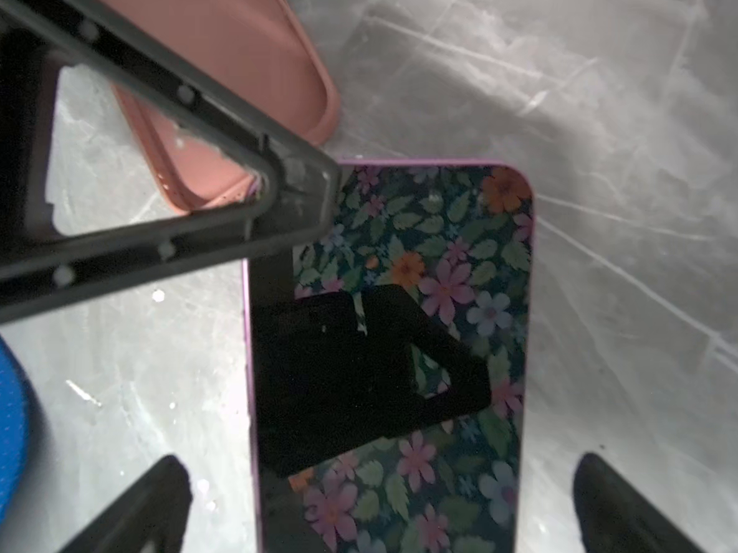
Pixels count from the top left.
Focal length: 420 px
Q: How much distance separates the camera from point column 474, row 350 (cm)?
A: 13.0 centimeters.
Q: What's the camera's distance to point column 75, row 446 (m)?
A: 0.181 meters.
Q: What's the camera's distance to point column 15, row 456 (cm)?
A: 17.4 centimeters.
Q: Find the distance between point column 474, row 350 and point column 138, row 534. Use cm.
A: 9.2 centimeters.
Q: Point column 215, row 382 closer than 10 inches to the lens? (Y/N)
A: Y.
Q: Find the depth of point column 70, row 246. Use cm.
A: 6.7 centimeters.
